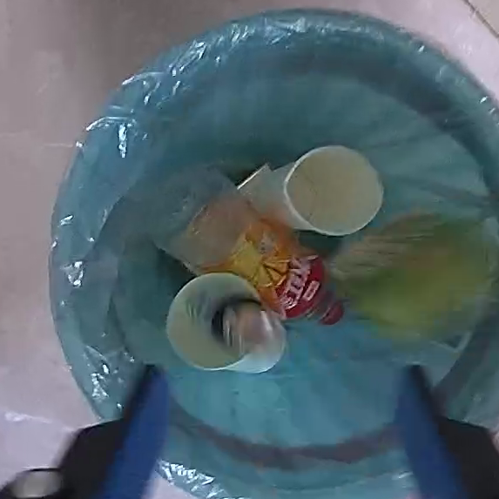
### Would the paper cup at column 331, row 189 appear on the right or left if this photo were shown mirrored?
left

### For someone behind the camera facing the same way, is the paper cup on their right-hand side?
yes

